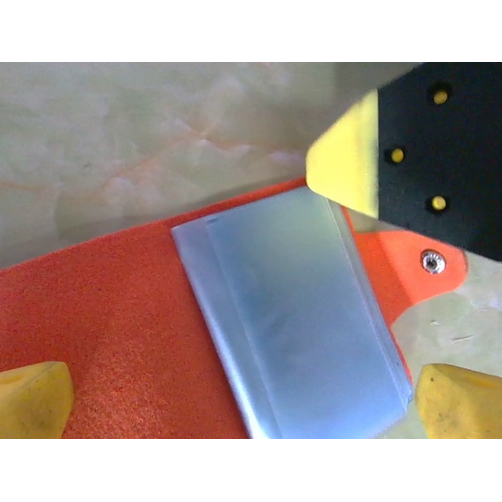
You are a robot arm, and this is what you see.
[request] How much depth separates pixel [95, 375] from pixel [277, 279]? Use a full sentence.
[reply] Compared with pixel [95, 375], pixel [277, 279] is farther from the lens by 24 millimeters.
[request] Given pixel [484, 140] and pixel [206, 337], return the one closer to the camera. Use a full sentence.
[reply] Comparing how far pixel [484, 140] and pixel [206, 337] are from the camera, the nearer is pixel [484, 140].
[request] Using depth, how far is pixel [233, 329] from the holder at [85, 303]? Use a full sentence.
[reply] The Euclidean distance from pixel [233, 329] to the holder at [85, 303] measures 48 millimeters.
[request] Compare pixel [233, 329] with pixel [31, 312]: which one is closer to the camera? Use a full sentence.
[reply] Between pixel [233, 329] and pixel [31, 312], the one that comes first in depth is pixel [31, 312].
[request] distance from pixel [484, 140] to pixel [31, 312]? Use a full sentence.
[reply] distance from pixel [484, 140] to pixel [31, 312] is roughly 129 millimeters
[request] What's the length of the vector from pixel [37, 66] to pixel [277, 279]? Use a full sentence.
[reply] Between pixel [37, 66] and pixel [277, 279], the distance is 108 millimeters.
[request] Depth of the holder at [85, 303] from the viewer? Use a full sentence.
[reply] The camera depth at the holder at [85, 303] is 108 millimeters.
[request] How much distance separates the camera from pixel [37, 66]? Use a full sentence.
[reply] Measured from the camera, pixel [37, 66] is 113 millimeters away.
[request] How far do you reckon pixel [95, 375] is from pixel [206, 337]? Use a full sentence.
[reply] The straight-line distance between pixel [95, 375] and pixel [206, 337] is 36 millimeters.
